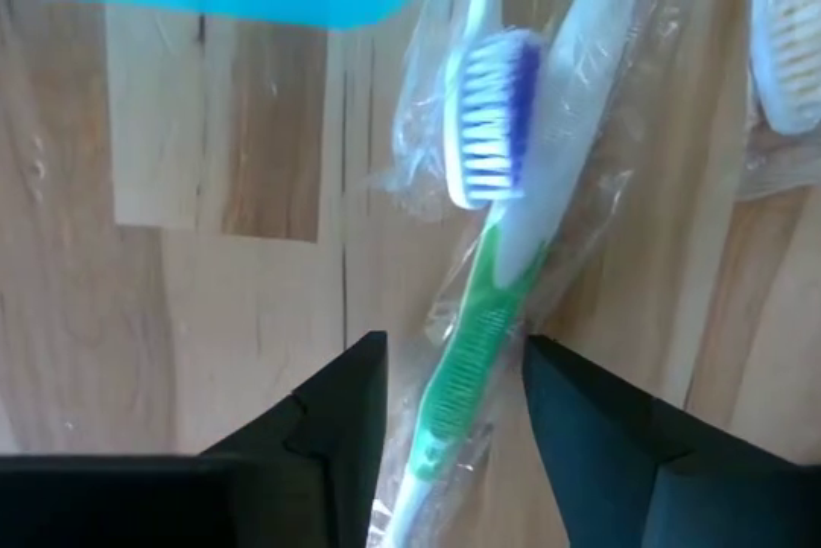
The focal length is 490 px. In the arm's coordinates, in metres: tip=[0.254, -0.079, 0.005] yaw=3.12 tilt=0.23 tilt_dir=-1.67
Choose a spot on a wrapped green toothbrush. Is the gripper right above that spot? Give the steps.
Wrapped green toothbrush: pixel (476, 329)
Where the gripper would land: (456, 363)
Offset right in the image ≈ 0.005 m
Offset up in the image ≈ 0.008 m
Image right, in the arm's axes = (cos(yaw), sin(yaw)) = (cos(3.12), sin(3.12)) = (-1.000, 0.022)
Image up, in the arm's axes = (-sin(yaw), cos(yaw)) = (-0.022, -1.000)
Move = offset right · image right + offset up · image up = 0.005 · (-1.000, 0.022) + 0.008 · (-0.022, -1.000) = (-0.005, -0.008) m
Target = tip + move = (0.254, -0.079) + (-0.005, -0.008) = (0.249, -0.087) m
Length of the move = √((-0.005)² + (-0.008)²) = 0.009 m
Lined up (within 0.02 m)? 0.009 < 0.02, so yes
